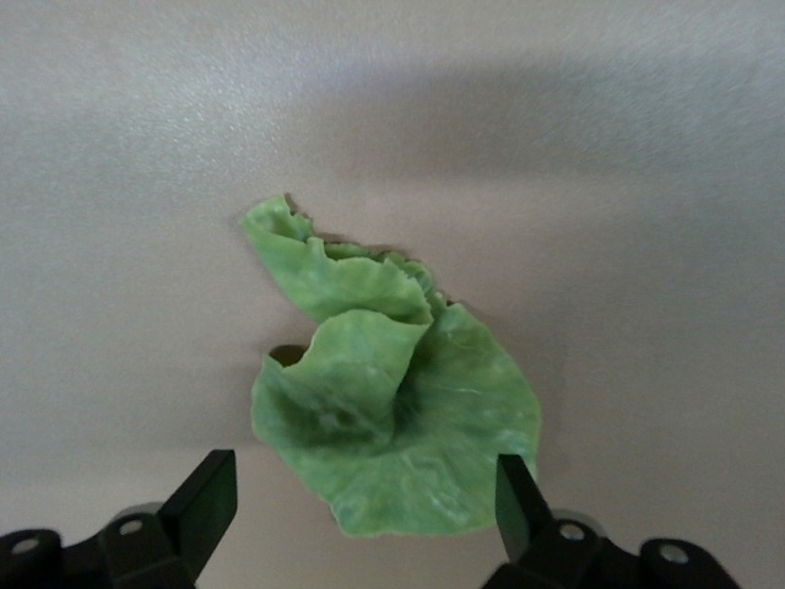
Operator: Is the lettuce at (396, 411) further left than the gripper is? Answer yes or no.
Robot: No
